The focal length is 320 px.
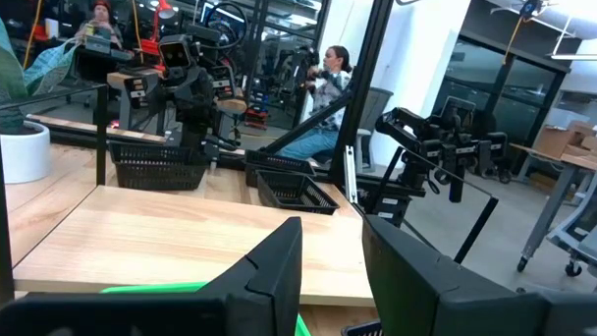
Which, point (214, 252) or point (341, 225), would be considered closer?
point (214, 252)

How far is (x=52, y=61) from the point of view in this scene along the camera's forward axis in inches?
18.41

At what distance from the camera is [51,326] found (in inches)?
1.42

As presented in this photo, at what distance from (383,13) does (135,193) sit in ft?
2.060

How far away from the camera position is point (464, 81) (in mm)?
3703

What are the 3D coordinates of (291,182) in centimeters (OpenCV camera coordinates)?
(-1.5, 3.0, 67.3)

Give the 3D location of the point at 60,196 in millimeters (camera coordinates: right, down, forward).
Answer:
(-356, 42, 474)

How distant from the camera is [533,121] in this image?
12.477ft

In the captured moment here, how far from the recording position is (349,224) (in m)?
0.518

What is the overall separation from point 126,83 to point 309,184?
1.253 feet

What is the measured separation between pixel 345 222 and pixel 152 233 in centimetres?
29.0

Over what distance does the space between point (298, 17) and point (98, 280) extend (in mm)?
2991

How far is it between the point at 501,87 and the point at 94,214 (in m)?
4.387

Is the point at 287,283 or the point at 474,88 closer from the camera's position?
the point at 287,283

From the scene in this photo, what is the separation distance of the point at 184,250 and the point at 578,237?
254.7 cm

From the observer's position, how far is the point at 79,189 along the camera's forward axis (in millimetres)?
506

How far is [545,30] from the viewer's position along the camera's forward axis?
3.586 metres

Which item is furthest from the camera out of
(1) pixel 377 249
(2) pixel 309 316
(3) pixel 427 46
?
(3) pixel 427 46

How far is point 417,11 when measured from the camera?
268.7cm

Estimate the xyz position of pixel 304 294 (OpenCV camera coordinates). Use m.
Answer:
(0.007, 0.132, 0.328)

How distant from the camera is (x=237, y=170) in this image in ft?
2.509

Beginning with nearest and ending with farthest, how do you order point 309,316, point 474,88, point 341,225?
point 309,316 < point 341,225 < point 474,88

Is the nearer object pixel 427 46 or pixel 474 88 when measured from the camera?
pixel 427 46
